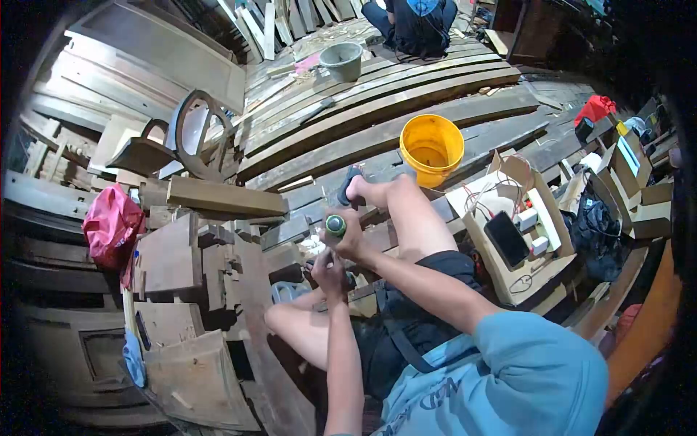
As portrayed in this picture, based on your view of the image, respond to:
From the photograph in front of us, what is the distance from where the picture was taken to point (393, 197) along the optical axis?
0.612 m

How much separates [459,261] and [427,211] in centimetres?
15.1

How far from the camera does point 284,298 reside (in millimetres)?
855

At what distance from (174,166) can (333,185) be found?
96.9cm

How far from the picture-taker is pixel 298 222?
1206 mm

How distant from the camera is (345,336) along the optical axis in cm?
43.4

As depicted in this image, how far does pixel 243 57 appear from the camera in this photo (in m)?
1.765

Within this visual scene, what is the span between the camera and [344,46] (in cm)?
109.9

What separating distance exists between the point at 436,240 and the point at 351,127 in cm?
99.7

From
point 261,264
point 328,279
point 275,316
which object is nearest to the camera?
point 328,279

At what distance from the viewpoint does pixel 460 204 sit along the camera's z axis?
58.2 centimetres

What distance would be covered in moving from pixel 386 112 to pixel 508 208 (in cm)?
95.1

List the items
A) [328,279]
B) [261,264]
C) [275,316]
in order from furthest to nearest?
1. [261,264]
2. [275,316]
3. [328,279]

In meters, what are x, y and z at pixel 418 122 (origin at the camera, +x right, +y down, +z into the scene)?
(0.310, -0.424, 0.844)

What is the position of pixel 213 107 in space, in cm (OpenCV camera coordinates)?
(-92.1, -80.4, 120.3)

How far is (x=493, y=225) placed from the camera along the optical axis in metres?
0.508

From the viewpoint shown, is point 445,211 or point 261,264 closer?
point 445,211

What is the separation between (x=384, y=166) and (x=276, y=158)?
0.664 metres

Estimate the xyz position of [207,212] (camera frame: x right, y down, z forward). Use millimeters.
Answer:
(-705, -55, 984)

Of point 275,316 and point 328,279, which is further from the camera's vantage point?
point 275,316

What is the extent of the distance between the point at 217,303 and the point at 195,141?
106.5cm

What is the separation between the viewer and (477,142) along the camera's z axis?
1077mm
